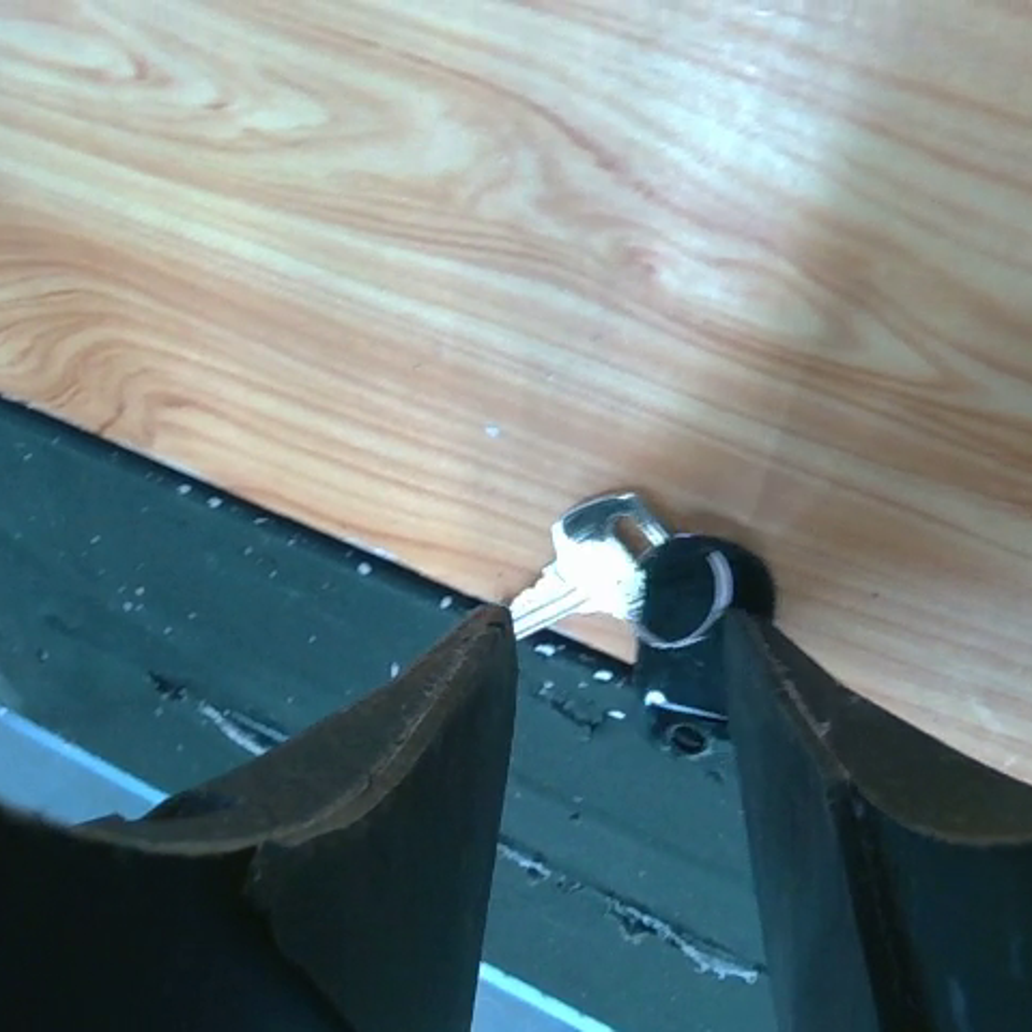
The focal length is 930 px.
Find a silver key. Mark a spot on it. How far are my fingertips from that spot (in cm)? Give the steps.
Where the fingertips would meet: at (596, 622), depth ≈ 14.9 cm
Silver key: at (588, 581), depth ≈ 15.9 cm
Ahead = object depth - fingertip depth = 15.9 - 14.9 = 1.0 cm
Right of the fingertips ≈ -0.2 cm
Down from the fingertips ≈ -0.6 cm
Straight-line distance = √(ahead² + right² + down²) = √(1.0² + (-0.2)² + (-0.6)²) = 1.2 cm
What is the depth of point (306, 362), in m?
0.162
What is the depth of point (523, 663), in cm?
17.9
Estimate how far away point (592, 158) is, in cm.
12.2
